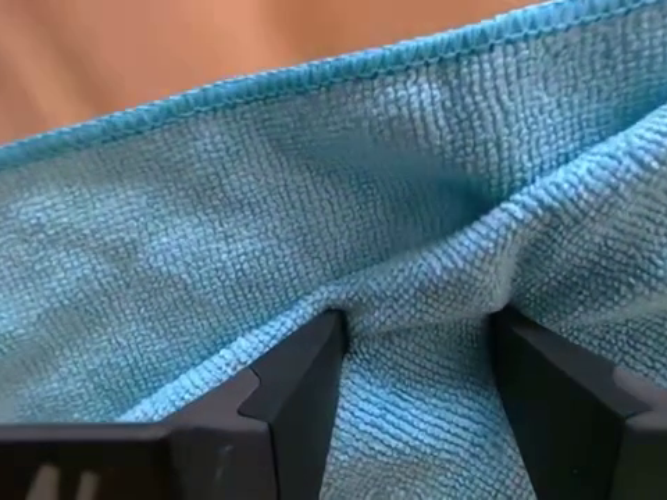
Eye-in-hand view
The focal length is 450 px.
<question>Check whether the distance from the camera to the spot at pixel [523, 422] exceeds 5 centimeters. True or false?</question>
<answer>true</answer>
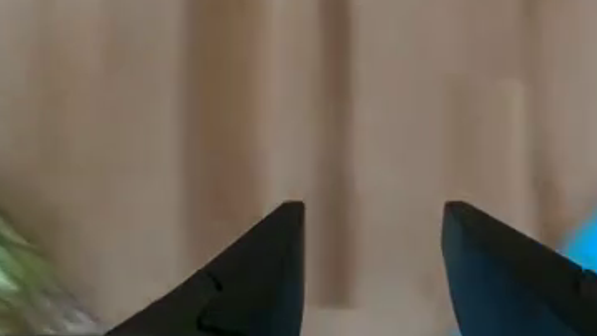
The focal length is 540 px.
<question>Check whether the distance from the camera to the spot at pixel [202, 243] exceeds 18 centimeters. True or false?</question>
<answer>true</answer>
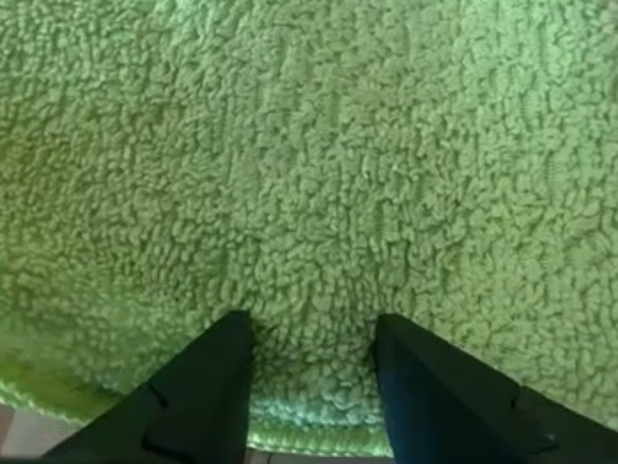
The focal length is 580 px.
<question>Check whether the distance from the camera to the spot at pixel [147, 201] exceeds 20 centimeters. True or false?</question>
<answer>false</answer>
